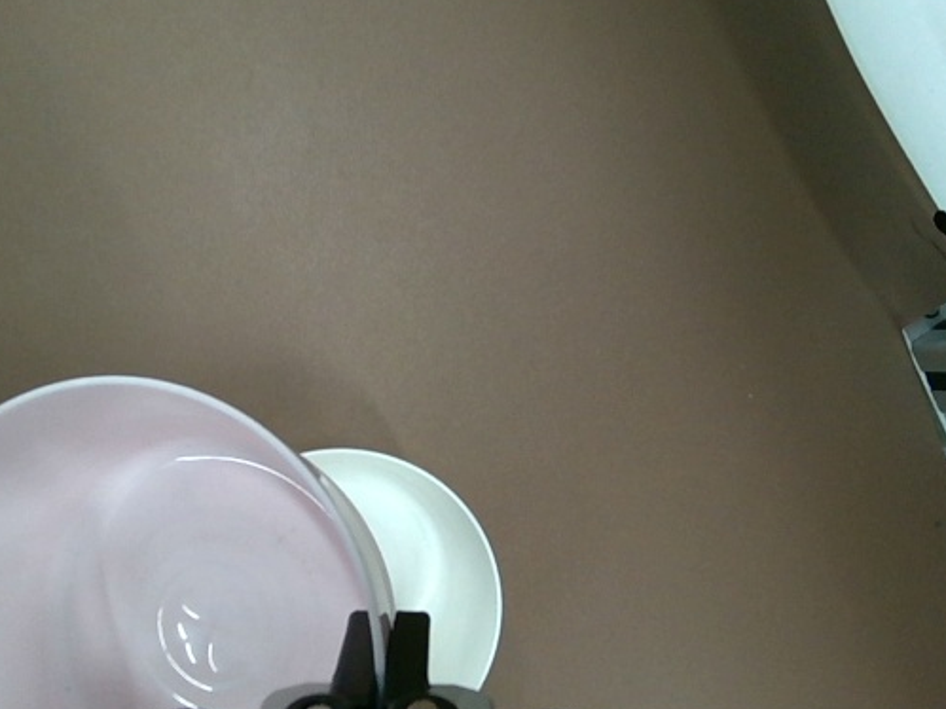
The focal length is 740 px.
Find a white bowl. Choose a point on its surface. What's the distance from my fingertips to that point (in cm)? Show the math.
Where the fingertips would meet: pixel (388, 655), depth ≈ 16.4 cm
White bowl: pixel (438, 558), depth ≈ 29.8 cm
Forward = object depth − fingertip depth = 29.8 − 16.4 = 13.4 cm
Right of the fingertips ≈ 1.2 cm
Down from the fingertips ≈ 1.1 cm
Total distance = √(forward² + right² + down²) = √(13.4² + 1.2² + 1.1²) = 13.5 cm
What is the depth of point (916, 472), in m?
0.353
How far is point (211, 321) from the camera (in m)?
0.292
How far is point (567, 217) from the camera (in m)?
0.317
